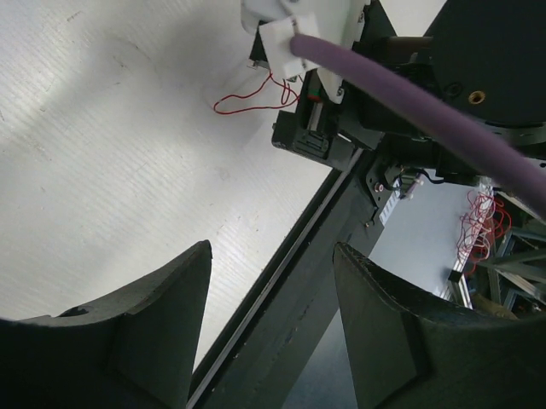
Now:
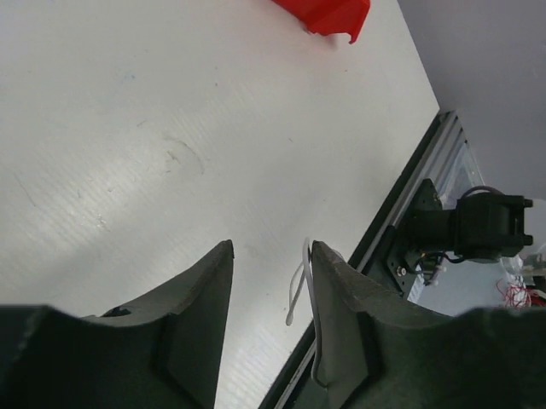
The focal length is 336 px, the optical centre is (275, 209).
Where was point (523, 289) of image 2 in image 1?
[490, 198]
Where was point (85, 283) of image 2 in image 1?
[31, 219]
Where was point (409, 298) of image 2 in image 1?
[382, 213]
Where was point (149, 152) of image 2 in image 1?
[89, 57]
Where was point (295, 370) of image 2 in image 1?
[266, 284]
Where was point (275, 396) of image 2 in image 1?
[247, 308]
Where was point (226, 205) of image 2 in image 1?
[191, 123]
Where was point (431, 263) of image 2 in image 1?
[409, 177]
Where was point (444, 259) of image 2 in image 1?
[423, 175]
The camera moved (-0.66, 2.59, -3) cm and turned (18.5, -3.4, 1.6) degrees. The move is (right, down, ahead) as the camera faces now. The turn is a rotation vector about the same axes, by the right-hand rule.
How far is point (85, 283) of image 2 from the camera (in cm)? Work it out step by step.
Same point in image 1: (31, 219)
Lens distortion: small
With the camera's turn undone = (31, 219) rotated by (-18.5, 3.4, -1.6) degrees = (47, 337)
Parallax in y = 337 − 283 = 54 px
Pixels from centre = 337 − 209 = 128 px
Depth = (focal length × move down − pixels from centre × move ahead) ÷ parallax = (336 × 2.59 − 128 × (-3)) ÷ 54 = (870.24 − (-384)) ÷ 54 = 1254.24 ÷ 54 = 23.2 cm
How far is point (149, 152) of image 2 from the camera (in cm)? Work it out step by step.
Same point in image 1: (89, 57)
Lens distortion: small
With the camera's turn undone = (89, 57) rotated by (-18.5, 3.4, -1.6) degrees = (126, 181)
Parallax in y = 181 − 152 = 29 px
Pixels from centre = 181 − 209 = -28 px
Depth = (focal length × move down − pixels from centre × move ahead) ÷ parallax = (336 × 2.59 − (-28) × (-3)) ÷ 29 = (870.24 − 84) ÷ 29 = 786.24 ÷ 29 = 27.1 cm
